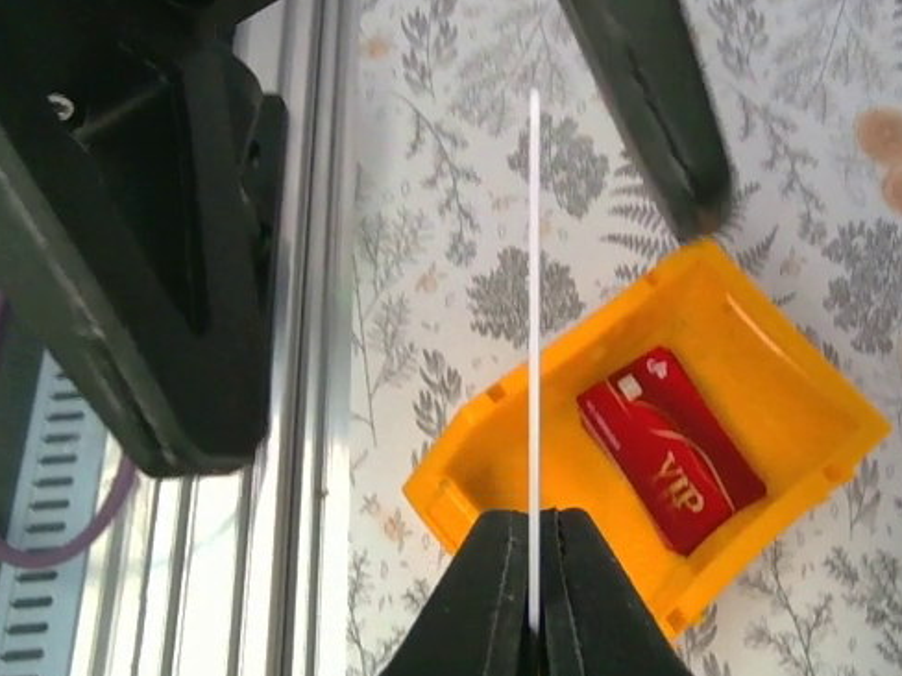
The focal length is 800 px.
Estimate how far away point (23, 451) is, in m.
0.396
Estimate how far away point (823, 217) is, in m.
0.464
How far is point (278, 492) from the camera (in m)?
0.393
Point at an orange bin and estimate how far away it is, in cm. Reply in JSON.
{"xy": [804, 427], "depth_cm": 37.6}
